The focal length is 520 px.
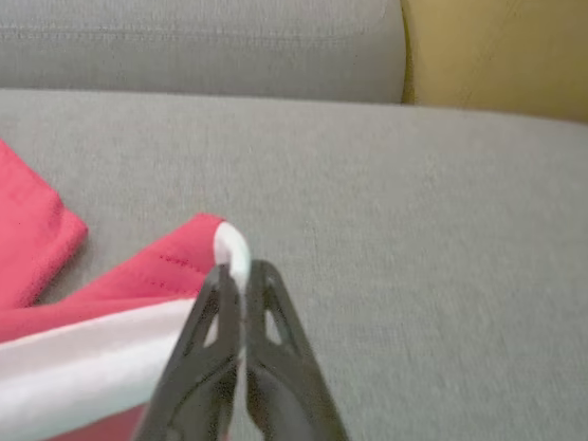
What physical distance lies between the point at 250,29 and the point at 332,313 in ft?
0.993

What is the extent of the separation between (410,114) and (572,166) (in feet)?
0.376

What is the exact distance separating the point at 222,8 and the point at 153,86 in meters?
0.093

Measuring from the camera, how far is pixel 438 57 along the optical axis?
514mm

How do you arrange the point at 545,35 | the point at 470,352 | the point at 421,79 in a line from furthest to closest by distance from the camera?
the point at 421,79, the point at 545,35, the point at 470,352

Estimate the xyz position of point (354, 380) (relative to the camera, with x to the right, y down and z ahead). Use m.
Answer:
(0.029, 0.077, 0.251)

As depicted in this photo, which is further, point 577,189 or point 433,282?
point 577,189

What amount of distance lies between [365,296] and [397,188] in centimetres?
8.6

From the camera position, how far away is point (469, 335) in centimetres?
27.6

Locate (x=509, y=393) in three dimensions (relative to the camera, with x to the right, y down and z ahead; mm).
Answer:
(103, 84, 261)

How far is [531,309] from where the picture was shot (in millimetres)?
293

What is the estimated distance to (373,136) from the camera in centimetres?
37.1

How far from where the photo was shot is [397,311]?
278 mm

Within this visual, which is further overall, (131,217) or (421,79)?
(421,79)

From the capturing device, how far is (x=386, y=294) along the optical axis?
0.931 feet

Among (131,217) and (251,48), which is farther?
(251,48)

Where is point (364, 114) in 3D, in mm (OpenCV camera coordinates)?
(50, -76, 388)

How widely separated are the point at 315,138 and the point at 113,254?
0.160 metres

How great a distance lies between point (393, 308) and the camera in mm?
279

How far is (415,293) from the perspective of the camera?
287 millimetres

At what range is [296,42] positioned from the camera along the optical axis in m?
0.477

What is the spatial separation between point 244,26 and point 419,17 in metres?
0.188

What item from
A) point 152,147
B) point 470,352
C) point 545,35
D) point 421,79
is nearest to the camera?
point 470,352
